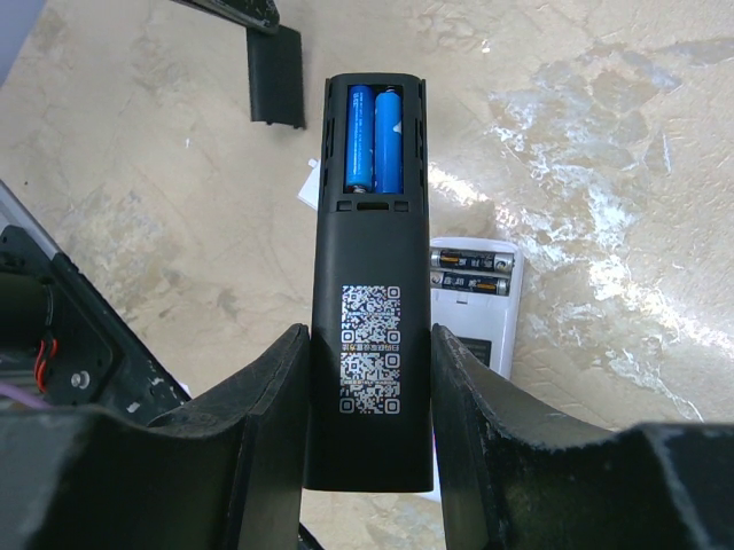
Operator: Say whether the spot at column 188, row 281 is located less than 70 cm from the camera that shot this. (Y/N)
Robot: Y
Operator: Roughly how far is the spot at column 216, row 193 from the spot at column 55, row 93 in the actual scene? (in centimetres) Use a full sentence.
Robot: The spot at column 216, row 193 and the spot at column 55, row 93 sit about 24.6 cm from each other.
Operator: For this image, determine the depth of the spot at column 451, row 261. (in centimetres) Use a full sentence.
Robot: Relative to the camera, the spot at column 451, row 261 sits at a depth of 23.4 cm.
Operator: How far is the spot at column 665, row 339 from where the picture was taken? (in centimetres) Use a full sentence.
Robot: The spot at column 665, row 339 has a depth from the camera of 20.4 cm.
Operator: If you stretched a string from the spot at column 665, row 339 straight to the spot at column 188, row 281, how long would it be? (in centimetres) Use a full sentence.
Robot: The estimated distance from the spot at column 188, row 281 to the spot at column 665, row 339 is 29.6 cm.
Operator: How far from the camera would you say the spot at column 712, row 38 is? (in centimetres) Use a full sentence.
Robot: The spot at column 712, row 38 is at a depth of 21.3 cm.
Operator: The spot at column 582, row 503 vs the spot at column 216, row 193: is the first one farther from the camera? (Y/N)
Robot: N
Operator: Camera-to-spot at column 55, row 93 range? (in centimetres) Use a full sentence.
Robot: By my estimate, the spot at column 55, row 93 is 42.8 cm from the camera.
